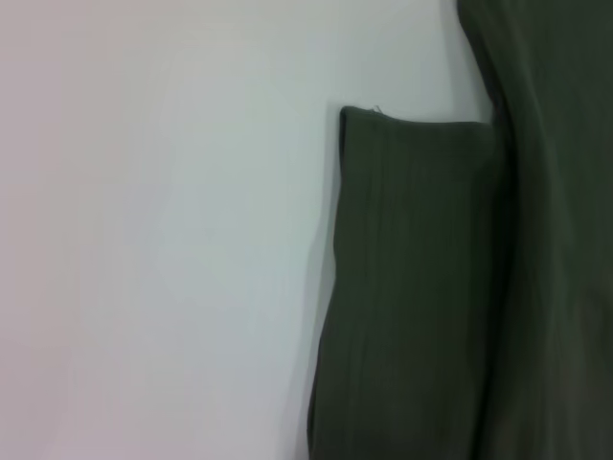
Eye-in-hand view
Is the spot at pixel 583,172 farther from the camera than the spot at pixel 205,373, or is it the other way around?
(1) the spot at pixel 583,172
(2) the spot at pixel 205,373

1

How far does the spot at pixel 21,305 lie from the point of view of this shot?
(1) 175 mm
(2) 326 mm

1

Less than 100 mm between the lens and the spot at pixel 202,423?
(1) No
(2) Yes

1

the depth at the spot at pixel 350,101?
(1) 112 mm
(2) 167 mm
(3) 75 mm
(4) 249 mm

4

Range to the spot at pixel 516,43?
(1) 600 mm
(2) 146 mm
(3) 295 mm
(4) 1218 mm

3

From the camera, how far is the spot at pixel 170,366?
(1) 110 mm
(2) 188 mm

2

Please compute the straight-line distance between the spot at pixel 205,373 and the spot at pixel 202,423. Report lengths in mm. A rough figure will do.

15 mm

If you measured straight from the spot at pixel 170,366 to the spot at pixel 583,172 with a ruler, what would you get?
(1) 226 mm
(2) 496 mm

1

